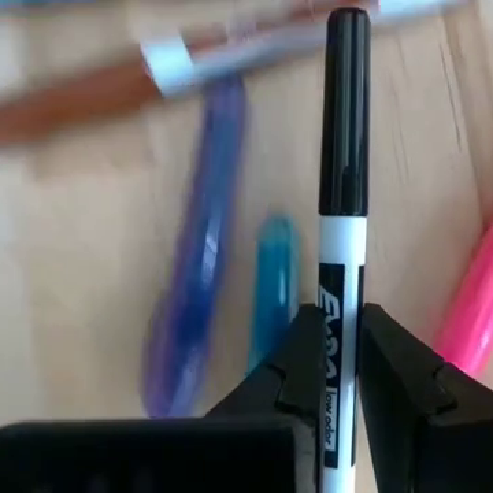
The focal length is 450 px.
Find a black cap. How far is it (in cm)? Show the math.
Pixel: (345, 77)
Endpoints: (324, 111), (369, 112)
Size in the image = √((369 - 324)² + (112 - 111)²) = 45 px
Actual size ≈ 1.0 cm
Depth = focal length × actual size / size in the image = 450 × 1.0 / 45 = 10.0 cm
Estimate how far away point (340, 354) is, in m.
0.10
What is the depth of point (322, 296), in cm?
10.2
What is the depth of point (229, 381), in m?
0.12
